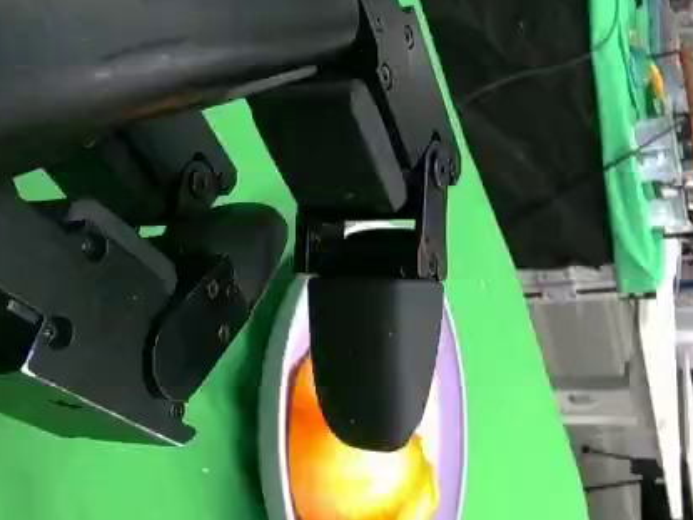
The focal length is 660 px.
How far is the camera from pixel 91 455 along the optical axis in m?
0.202

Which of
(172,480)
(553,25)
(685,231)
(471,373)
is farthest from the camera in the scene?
(685,231)

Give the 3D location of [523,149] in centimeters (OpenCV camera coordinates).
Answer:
(27.6, -17.3, 100.9)

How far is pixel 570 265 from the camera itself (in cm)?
112.1

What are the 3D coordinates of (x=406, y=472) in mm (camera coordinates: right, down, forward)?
(27, 94, 294)

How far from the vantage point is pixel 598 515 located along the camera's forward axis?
3.715 m

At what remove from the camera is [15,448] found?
18.1 centimetres

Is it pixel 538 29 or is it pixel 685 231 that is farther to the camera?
pixel 685 231

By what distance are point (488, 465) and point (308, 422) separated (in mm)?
281

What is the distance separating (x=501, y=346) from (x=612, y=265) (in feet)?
1.995

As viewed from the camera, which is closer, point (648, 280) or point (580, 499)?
point (580, 499)

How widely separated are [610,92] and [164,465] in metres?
0.867

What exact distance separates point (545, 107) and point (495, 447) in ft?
1.942

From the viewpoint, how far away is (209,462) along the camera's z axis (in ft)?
0.805

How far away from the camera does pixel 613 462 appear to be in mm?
3798

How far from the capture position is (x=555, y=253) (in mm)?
1116

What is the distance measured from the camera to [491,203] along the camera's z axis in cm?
109.4

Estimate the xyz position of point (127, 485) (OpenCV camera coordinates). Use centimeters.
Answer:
(-6.9, 7.1, 21.2)

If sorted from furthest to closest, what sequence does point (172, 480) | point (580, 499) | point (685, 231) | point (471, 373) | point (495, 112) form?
point (685, 231) > point (495, 112) > point (580, 499) > point (471, 373) > point (172, 480)

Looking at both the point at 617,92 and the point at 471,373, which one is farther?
the point at 617,92

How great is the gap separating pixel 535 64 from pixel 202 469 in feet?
2.698

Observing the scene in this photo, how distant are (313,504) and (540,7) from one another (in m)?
0.780

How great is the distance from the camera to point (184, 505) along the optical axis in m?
0.233
